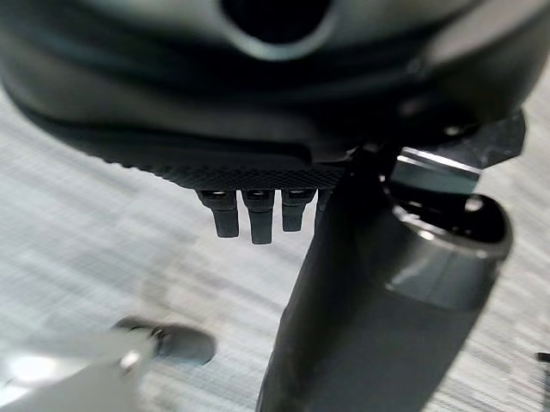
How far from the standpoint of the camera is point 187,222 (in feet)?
1.864

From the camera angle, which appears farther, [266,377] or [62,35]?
[266,377]

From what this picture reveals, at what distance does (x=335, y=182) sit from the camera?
3.51 inches

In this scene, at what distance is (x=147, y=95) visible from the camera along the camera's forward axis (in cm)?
4.8

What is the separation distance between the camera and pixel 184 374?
20.13 inches

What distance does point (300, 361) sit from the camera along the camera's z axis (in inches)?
2.93

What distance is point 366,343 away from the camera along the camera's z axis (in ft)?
0.199

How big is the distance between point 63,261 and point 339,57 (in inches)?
25.37

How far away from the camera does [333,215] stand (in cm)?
6.5

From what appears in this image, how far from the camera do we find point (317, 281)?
0.067m

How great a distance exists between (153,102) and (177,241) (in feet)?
1.814

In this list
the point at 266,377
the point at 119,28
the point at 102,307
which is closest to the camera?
the point at 119,28

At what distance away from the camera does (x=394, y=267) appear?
5.3cm

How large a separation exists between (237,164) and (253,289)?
0.537 metres

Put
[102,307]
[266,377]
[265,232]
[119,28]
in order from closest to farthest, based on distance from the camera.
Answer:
[119,28] → [266,377] → [265,232] → [102,307]

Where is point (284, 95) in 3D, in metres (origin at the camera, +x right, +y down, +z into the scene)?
(-0.001, -0.023, 0.049)

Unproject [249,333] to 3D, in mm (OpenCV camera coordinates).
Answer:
(-82, 249, 554)

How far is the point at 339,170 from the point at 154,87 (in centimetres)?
5.2

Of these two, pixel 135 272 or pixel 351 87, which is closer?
pixel 351 87

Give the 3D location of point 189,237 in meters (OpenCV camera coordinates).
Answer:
(-0.214, 0.045, 0.563)

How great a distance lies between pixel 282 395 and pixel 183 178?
0.076m

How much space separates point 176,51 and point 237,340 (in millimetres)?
586

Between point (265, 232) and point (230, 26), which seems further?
point (265, 232)
